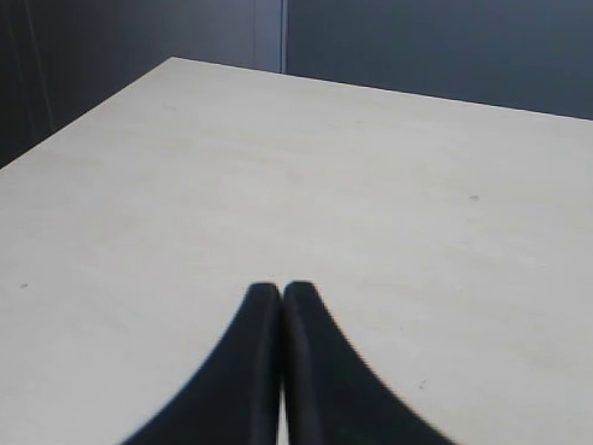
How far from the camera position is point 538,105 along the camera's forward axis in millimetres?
1022

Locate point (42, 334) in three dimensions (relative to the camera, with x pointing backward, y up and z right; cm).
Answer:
(-37.6, -7.0, -15.9)

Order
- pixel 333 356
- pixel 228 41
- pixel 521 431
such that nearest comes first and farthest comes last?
pixel 333 356 < pixel 521 431 < pixel 228 41

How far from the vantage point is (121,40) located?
128.7 cm

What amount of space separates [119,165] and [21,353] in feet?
0.77

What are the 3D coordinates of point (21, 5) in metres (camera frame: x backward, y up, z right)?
(-1.361, 0.516, -0.656)

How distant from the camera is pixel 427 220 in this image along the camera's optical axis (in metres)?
0.51

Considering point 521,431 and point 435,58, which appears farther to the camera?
point 435,58

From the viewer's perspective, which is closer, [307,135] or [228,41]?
[307,135]

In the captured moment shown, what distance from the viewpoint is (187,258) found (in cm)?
44.6

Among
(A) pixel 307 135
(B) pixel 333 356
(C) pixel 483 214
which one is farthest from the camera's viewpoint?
(A) pixel 307 135

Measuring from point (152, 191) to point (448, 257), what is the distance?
0.843ft

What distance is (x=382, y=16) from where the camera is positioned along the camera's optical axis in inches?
39.45

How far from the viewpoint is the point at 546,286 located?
0.44m

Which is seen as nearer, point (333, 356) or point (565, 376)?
point (333, 356)

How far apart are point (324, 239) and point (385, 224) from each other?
0.182 feet

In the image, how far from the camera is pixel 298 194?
20.79 inches

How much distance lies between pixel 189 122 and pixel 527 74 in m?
0.63

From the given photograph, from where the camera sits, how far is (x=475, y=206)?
527 millimetres

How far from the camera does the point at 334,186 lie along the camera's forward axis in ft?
1.78

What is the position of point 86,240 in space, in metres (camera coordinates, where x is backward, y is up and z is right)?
(-0.458, -0.014, -0.163)

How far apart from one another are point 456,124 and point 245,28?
0.60 meters

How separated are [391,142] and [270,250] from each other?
223 millimetres
